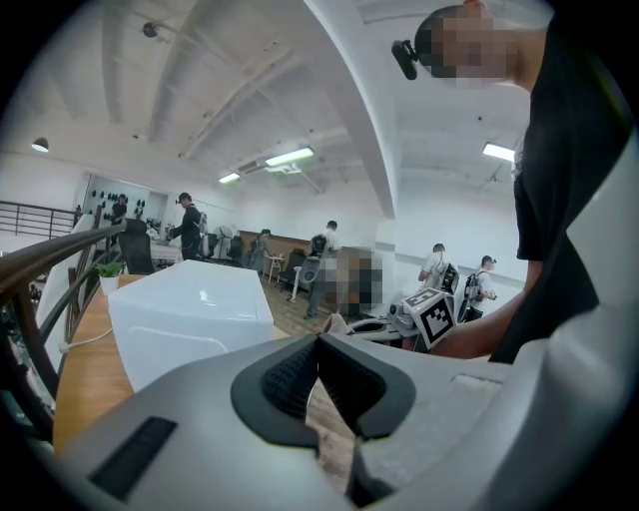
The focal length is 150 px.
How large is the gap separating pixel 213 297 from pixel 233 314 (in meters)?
0.08

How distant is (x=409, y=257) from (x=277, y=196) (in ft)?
13.87

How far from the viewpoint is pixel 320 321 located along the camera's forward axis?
2543mm

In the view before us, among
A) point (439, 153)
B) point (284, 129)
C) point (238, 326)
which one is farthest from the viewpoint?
point (284, 129)

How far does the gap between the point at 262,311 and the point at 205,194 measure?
6.37m

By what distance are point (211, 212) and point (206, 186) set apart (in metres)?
0.99

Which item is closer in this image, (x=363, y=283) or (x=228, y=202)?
(x=363, y=283)

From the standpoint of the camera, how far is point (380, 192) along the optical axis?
1.96m

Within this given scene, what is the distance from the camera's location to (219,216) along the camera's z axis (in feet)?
16.74

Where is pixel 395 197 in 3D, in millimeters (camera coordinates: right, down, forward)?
(1383, -1074, 2435)

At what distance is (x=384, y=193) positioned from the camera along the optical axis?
194.7 centimetres

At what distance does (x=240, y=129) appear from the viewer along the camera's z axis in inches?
97.76

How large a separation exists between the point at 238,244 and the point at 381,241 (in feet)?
16.17

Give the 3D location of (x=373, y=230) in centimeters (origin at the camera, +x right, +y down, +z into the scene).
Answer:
(121.4, -59.2, 317.9)

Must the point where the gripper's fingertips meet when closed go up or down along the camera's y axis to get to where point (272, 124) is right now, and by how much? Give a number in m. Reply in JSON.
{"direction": "up", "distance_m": 2.649}

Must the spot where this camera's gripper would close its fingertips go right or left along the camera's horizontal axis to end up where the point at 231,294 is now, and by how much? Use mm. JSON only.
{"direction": "left", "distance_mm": 207}

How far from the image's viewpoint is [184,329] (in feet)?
0.60

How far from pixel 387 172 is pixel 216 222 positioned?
5.87 meters

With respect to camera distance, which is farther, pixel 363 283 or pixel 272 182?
pixel 272 182

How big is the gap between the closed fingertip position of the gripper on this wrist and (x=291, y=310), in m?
2.87

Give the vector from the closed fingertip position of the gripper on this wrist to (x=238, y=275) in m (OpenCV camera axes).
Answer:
(-0.292, 0.014, 0.389)

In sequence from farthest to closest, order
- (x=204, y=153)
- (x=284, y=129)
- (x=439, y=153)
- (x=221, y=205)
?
(x=221, y=205)
(x=204, y=153)
(x=284, y=129)
(x=439, y=153)

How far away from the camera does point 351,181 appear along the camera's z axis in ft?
11.60

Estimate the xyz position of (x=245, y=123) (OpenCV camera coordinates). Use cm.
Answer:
(-148.6, -272.3, 230.0)

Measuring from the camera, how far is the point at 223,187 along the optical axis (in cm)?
498.3

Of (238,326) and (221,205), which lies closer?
(238,326)

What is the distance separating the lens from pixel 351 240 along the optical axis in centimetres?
339.4
